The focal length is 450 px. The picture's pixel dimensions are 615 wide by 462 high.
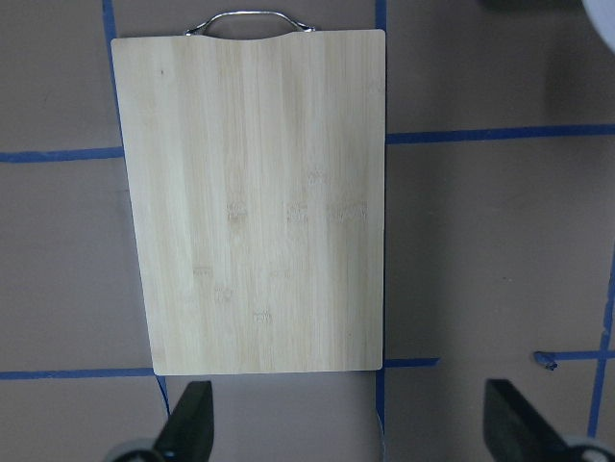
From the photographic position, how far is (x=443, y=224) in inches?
17.38

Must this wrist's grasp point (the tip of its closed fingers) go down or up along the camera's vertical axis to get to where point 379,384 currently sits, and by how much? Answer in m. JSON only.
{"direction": "down", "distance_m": 0.108}

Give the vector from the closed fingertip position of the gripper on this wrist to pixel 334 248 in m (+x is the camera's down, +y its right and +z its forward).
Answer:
(-0.042, 0.012, 0.281)

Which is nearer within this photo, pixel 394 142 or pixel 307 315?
pixel 394 142

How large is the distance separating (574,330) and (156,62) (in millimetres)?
494

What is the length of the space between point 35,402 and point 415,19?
562 millimetres

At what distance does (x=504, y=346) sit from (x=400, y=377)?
11.5 centimetres

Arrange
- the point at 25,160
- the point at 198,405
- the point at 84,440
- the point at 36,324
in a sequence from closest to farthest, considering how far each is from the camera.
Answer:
1. the point at 198,405
2. the point at 25,160
3. the point at 36,324
4. the point at 84,440

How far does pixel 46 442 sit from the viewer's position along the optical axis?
20.11 inches

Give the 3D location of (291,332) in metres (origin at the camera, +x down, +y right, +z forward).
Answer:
(0.103, -0.019, 0.463)

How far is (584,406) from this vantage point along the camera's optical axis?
49.3cm

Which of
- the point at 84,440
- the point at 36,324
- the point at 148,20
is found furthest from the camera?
the point at 84,440

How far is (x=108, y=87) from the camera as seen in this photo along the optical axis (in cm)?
41.1

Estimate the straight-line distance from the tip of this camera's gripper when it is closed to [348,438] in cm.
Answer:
38.9

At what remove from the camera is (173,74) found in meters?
0.402

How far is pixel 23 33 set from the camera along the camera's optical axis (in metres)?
0.400

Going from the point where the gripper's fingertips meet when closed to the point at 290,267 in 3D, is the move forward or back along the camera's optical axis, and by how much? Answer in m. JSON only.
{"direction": "forward", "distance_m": 0.285}

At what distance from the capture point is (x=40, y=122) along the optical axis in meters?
0.419

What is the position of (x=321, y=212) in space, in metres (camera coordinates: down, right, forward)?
(-0.020, 0.011, 0.432)

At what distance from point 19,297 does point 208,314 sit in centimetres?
20.0

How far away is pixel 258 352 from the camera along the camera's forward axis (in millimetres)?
467

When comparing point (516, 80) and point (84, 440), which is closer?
point (516, 80)

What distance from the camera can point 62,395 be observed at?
0.495 m

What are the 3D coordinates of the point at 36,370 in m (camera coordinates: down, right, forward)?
(0.150, -0.300, 0.487)

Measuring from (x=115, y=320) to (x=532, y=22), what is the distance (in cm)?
49.6

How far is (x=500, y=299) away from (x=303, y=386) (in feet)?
0.750
